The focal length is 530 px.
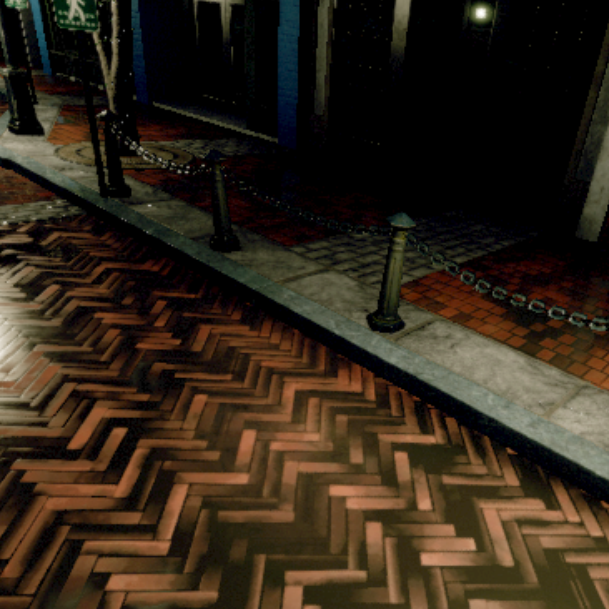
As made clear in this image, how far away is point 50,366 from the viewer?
3.62 meters

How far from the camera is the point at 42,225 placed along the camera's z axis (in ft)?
19.8

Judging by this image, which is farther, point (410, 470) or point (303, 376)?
point (303, 376)

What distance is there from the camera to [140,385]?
3.47 meters

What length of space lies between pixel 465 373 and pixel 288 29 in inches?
314

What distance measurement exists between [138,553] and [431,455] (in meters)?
1.55

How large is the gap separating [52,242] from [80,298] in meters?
1.36

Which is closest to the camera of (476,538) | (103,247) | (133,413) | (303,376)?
(476,538)

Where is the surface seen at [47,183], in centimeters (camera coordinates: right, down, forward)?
(-293, -135, 709)

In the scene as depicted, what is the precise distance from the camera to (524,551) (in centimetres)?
226

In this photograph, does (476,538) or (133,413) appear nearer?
(476,538)

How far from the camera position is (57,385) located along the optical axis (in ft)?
11.3

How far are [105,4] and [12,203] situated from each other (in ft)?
31.4

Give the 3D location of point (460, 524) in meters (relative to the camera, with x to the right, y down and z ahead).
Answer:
(0.77, 1.09, 2.42)

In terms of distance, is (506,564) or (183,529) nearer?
(506,564)

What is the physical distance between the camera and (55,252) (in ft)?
17.7

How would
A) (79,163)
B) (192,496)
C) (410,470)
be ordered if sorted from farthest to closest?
(79,163) > (410,470) > (192,496)

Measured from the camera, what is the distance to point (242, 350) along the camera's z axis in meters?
3.89

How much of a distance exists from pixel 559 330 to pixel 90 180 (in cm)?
575

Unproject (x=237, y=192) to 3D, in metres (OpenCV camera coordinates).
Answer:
(-0.78, -1.39, 7.30)

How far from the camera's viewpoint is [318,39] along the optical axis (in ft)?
31.5

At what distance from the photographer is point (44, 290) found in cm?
464

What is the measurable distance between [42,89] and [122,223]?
33.5 ft
